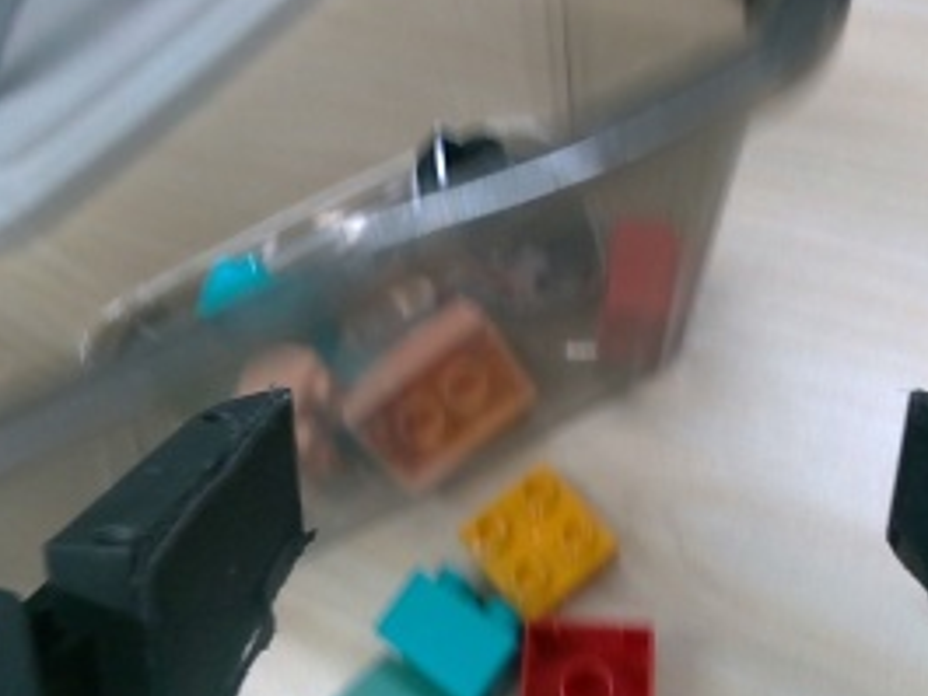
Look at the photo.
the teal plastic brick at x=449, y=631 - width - 2.1 cm.
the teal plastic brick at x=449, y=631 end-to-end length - 3.1 cm.
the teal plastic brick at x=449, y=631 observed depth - 18.4 cm.
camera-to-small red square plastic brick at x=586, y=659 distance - 18.7 cm.
